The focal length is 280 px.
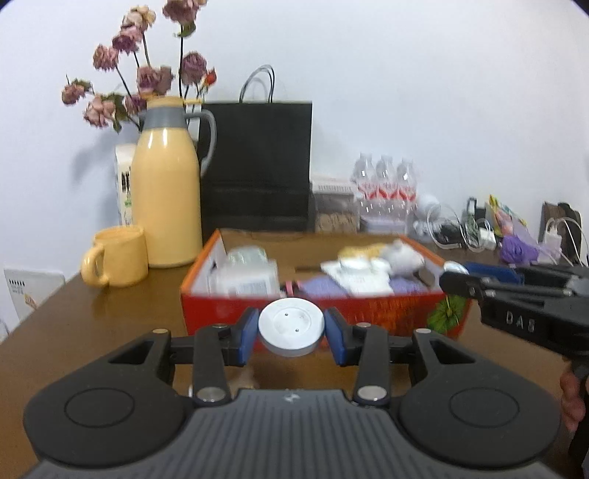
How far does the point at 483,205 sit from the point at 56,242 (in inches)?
57.75

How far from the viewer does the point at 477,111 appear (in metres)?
0.681

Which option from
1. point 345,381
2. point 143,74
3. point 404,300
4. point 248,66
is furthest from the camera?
point 248,66

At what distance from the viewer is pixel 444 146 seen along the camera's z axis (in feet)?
2.334

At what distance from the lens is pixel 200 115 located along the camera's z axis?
0.450 metres

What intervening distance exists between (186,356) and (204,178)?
0.549m

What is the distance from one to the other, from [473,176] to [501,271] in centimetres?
75.4

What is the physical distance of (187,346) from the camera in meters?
0.092

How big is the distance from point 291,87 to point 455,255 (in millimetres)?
602

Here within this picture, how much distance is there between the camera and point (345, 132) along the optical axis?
680 mm

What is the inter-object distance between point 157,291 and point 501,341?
0.500 m

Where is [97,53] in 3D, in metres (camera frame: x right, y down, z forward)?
(-0.422, -0.415, 0.364)

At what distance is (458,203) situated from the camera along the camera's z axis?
2.533ft

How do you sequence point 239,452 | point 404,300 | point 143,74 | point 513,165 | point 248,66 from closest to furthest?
point 239,452
point 404,300
point 143,74
point 248,66
point 513,165

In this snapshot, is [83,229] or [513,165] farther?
[513,165]

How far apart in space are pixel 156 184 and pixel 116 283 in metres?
0.180

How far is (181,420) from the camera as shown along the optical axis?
0.047 meters

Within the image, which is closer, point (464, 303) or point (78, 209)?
point (464, 303)

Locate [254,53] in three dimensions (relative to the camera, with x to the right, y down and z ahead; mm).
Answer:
(-101, -505, 589)

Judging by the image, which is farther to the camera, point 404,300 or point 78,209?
point 78,209

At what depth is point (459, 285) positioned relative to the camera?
177 mm

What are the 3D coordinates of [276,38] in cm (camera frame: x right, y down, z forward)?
(-4.3, -55.1, 58.0)

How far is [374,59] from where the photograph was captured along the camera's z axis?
61.8cm
